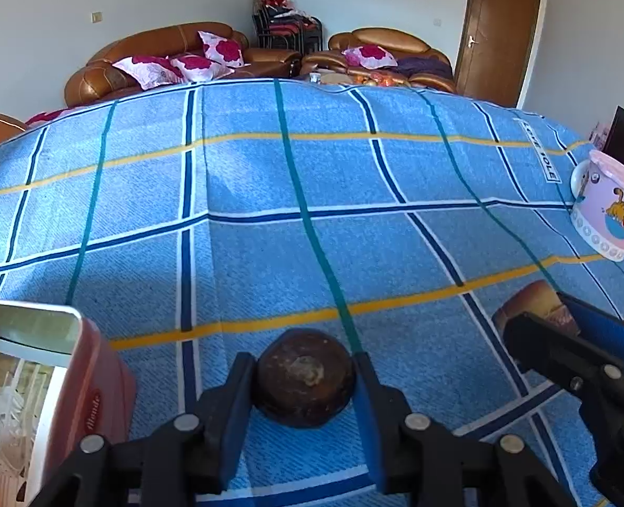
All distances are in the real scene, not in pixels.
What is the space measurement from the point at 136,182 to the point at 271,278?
0.135 metres

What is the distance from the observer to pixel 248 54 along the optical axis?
2706 mm

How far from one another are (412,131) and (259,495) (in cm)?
29.8

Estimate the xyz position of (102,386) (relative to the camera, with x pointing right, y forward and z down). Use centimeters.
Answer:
(-7.5, 9.1, 4.7)

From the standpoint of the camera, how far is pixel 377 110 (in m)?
0.276

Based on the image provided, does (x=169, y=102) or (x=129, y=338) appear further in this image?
(x=169, y=102)

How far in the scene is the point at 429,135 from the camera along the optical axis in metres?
0.280

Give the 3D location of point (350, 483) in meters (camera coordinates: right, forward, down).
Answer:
(0.015, 0.097, 0.085)

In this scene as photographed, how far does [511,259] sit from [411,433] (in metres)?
0.178

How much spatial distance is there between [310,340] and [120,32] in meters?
2.873

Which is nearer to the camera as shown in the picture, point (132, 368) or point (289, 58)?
point (132, 368)

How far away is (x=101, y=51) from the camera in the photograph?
5.413 feet

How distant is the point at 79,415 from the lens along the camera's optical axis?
2.88 inches

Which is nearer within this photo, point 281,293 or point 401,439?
point 401,439

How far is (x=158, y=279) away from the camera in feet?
0.536

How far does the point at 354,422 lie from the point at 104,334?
12.7 cm

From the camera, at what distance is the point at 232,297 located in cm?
15.7

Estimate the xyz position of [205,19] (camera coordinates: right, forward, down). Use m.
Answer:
(-1.038, 2.511, -2.414)

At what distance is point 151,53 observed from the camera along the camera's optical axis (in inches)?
74.21

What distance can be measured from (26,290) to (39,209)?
0.077m

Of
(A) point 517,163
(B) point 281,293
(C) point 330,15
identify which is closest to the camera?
(B) point 281,293

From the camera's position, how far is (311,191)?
22.2cm

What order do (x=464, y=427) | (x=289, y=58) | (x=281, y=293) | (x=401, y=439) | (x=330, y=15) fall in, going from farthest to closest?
(x=330, y=15)
(x=289, y=58)
(x=281, y=293)
(x=464, y=427)
(x=401, y=439)
